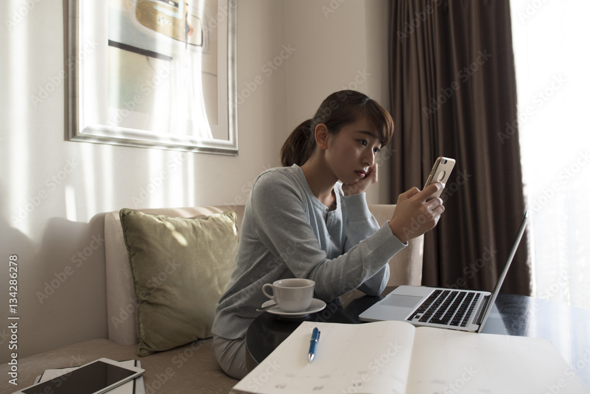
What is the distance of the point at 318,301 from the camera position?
88 cm

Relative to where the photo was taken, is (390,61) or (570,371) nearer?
(570,371)

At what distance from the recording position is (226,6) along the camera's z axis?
207cm

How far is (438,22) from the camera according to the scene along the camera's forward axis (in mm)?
2104

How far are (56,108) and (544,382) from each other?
1.56 m

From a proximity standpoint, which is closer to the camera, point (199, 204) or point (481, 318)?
point (481, 318)

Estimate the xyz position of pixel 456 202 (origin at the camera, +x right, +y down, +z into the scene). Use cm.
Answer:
(85, 3, 209)

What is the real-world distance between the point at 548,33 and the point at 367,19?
90 centimetres

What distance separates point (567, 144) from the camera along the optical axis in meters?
1.82

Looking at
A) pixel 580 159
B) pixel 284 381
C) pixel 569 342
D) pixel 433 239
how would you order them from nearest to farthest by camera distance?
pixel 284 381 → pixel 569 342 → pixel 580 159 → pixel 433 239

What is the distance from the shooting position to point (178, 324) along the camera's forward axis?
1336 mm

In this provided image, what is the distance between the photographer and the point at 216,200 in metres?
1.99

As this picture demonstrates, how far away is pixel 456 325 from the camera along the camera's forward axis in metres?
0.71

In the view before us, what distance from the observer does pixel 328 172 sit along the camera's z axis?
1.24 meters

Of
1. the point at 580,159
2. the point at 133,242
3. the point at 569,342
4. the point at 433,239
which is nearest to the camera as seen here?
the point at 569,342

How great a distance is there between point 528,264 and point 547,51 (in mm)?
1008

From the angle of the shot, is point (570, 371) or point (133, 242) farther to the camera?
point (133, 242)

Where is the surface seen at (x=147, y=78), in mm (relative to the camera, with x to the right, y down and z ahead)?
(-622, -499, 1677)

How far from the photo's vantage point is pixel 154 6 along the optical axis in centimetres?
170

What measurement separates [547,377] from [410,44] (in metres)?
2.04

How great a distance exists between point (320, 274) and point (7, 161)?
106 cm

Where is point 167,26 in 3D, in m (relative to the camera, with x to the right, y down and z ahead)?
(-0.56, -0.75, 1.75)

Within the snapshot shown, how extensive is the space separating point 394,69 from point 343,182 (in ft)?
4.10
